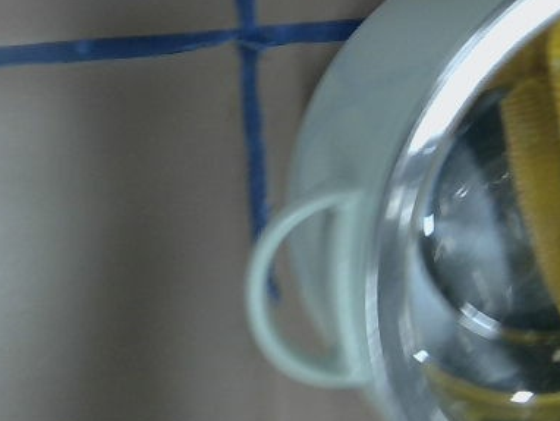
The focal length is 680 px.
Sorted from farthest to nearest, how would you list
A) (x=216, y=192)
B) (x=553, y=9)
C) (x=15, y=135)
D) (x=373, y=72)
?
(x=216, y=192) > (x=15, y=135) > (x=373, y=72) > (x=553, y=9)

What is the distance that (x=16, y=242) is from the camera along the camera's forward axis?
33.1 centimetres

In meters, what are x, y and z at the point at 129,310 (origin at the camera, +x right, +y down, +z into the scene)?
(-0.078, 0.052, 0.350)

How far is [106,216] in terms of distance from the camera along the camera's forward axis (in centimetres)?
33.6

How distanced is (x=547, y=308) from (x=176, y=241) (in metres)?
0.188

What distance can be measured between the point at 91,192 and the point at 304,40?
0.422 feet

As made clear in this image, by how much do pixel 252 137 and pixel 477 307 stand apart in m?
0.138

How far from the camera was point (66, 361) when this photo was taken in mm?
350

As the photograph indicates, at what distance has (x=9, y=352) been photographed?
0.344 m

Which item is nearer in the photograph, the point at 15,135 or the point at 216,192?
the point at 15,135

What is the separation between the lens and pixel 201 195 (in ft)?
1.122

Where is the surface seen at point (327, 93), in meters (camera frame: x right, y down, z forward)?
(0.020, -0.050, 0.294)

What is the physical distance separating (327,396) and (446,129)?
8.38 inches

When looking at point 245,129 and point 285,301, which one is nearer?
point 245,129

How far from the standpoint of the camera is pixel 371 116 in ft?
0.787

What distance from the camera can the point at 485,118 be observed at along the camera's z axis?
1.066ft

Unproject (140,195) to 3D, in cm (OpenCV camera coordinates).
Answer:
(-7.0, -0.7, 33.6)

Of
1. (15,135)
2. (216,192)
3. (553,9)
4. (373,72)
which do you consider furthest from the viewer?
(216,192)

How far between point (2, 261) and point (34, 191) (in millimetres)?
40

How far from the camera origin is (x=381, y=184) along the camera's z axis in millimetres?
214

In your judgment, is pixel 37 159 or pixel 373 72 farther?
pixel 37 159

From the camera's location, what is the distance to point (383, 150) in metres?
0.220

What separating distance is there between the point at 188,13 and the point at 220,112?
0.161ft
